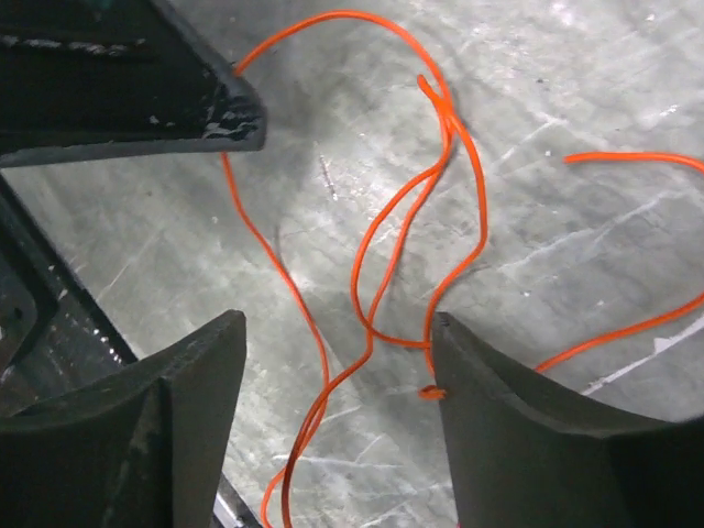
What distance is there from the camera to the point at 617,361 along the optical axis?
13.4 cm

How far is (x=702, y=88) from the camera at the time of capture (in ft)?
0.374

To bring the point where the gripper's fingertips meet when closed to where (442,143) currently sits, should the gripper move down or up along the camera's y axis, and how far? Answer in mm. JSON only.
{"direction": "up", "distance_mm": 54}

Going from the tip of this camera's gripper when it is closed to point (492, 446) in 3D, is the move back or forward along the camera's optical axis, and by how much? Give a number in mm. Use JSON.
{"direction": "back", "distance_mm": 65}

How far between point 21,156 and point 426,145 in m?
0.103

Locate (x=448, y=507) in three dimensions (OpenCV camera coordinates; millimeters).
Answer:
(34, 85, 166)

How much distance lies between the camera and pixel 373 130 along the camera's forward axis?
0.492 ft

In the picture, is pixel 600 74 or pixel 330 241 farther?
pixel 330 241

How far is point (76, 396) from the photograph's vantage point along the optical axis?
83 mm

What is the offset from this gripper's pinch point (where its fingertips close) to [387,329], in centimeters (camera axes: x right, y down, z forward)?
(1.7, 0.4, 1.2)

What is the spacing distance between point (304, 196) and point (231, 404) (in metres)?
0.072

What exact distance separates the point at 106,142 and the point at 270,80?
0.066 metres

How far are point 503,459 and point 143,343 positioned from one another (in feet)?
0.587

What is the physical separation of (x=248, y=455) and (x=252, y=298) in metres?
0.070

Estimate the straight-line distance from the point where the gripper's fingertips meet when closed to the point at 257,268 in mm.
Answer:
45

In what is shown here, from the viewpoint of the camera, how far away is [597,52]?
12.1 centimetres

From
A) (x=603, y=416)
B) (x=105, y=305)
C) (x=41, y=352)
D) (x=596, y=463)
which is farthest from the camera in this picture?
(x=41, y=352)

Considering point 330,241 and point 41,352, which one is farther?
point 41,352

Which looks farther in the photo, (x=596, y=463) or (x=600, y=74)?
(x=600, y=74)

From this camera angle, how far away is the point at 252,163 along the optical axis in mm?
170

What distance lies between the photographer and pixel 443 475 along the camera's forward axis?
164mm

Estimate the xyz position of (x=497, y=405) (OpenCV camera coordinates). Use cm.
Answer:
(2.5, 2.4, 8.1)

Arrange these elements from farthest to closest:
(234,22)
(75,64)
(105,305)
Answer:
1. (105,305)
2. (234,22)
3. (75,64)

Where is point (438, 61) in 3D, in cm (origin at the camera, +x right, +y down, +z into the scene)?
(2.5, -5.9, 13.8)

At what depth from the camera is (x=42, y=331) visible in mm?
236

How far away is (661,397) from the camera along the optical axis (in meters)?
0.131

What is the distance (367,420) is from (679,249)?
0.111 metres
